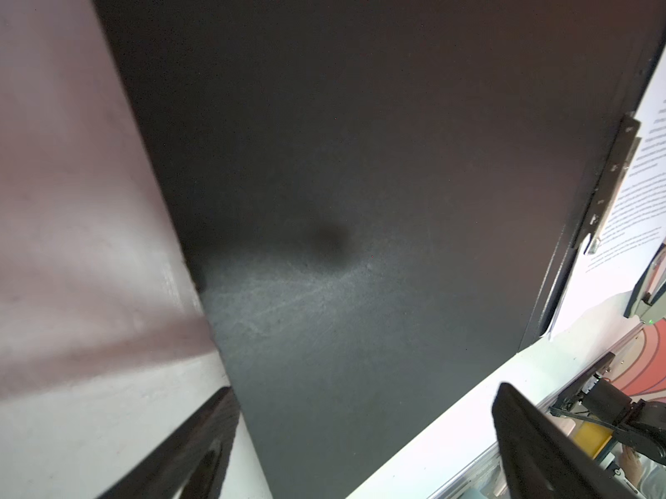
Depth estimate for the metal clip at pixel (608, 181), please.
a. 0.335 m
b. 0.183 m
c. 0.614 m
b
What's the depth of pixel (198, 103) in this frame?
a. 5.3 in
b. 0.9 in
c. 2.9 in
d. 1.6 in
c
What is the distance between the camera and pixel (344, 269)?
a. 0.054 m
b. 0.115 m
b
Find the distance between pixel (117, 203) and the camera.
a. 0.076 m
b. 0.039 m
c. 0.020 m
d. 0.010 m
a
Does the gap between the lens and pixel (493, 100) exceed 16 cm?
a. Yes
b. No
b
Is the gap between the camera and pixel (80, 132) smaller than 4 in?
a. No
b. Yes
b
